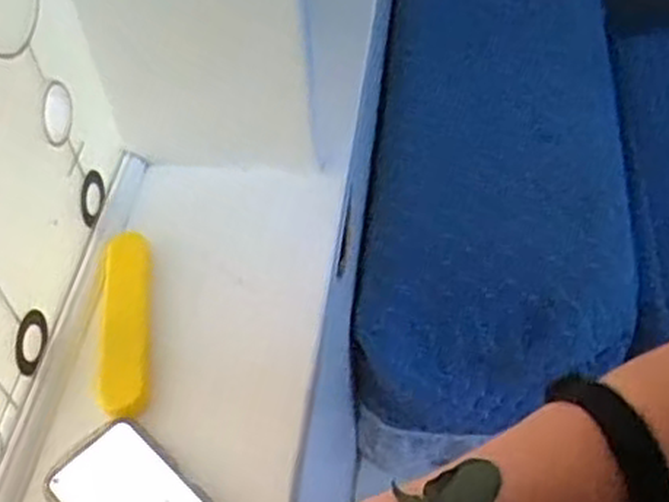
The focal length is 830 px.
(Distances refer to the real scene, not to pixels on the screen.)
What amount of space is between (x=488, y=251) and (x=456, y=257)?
4.6 cm

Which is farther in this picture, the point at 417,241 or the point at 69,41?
the point at 417,241

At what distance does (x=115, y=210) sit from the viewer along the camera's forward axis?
2.510ft

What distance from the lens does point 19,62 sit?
0.598 m

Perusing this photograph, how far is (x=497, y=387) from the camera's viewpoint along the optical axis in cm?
120.2

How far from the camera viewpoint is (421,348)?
1.163 m

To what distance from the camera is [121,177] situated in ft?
2.547

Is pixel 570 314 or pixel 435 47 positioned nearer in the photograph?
pixel 570 314

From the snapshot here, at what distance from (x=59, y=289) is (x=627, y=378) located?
0.455 m

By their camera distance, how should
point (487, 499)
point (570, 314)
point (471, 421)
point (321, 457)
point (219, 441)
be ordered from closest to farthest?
1. point (487, 499)
2. point (219, 441)
3. point (570, 314)
4. point (471, 421)
5. point (321, 457)

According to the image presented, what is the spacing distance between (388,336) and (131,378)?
0.561 meters

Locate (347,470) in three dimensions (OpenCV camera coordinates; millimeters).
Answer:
(23, 389, 1471)

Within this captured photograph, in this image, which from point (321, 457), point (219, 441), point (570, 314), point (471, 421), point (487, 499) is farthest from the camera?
point (321, 457)

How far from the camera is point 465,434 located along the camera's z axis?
1.322m

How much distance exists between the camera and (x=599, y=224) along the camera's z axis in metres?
1.186

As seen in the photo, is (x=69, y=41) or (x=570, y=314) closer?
(x=69, y=41)

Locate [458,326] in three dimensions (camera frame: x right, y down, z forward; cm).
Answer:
(17.1, 10.4, 114.8)

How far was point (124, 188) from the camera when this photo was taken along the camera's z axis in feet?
2.544

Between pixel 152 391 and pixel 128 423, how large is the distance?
3.4 cm

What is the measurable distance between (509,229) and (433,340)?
203 mm

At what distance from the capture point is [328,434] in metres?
1.423

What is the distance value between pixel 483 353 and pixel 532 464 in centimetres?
79.3

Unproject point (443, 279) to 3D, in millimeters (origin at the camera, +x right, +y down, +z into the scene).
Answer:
(151, 39, 1151)
